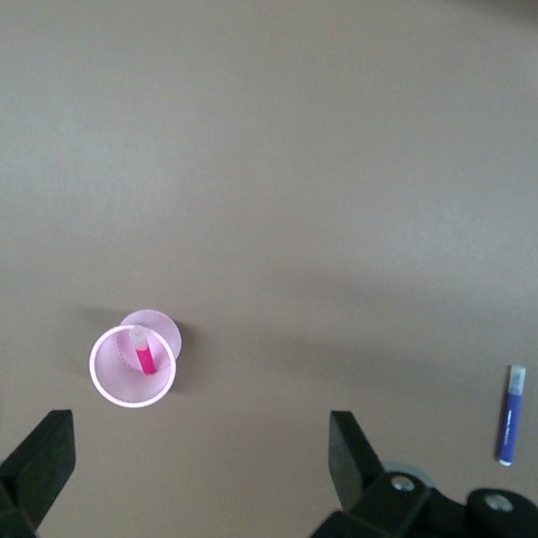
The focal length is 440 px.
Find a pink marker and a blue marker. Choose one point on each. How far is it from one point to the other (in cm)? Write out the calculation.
Pink marker: at (138, 335), depth ≈ 43.8 cm
Blue marker: at (511, 417), depth ≈ 55.3 cm
Gap in the image plane ≈ 47.1 cm
Depth gap = 55.3 - 43.8 = 11.5 cm
Distance = sqrt(gap in the image plane^2 + depth gap^2) = sqrt(47.1^2 + 11.5^2) = 48.5 cm
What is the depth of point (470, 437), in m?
0.57
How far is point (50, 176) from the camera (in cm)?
52.7
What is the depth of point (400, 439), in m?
0.57
